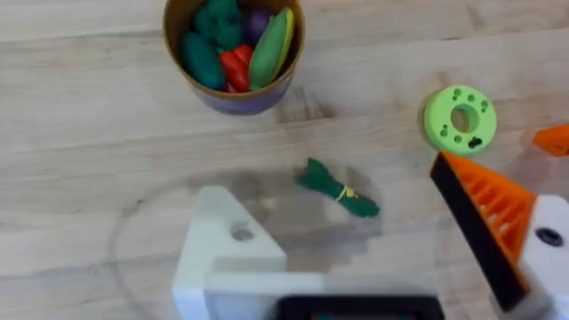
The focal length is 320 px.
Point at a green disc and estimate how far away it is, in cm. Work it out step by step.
Position in the image: (465, 141)
Edge pixels: (424, 120), (496, 120)
Size in pixels = 496 - 424 = 72 px
Physical size: about 9.6 cm
Depth = focal length * physical size / size in pixels = 320 * 9.6 / 72 = 42.7 cm
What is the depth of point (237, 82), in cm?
35.5
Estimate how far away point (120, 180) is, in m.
0.39
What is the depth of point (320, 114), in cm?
42.7
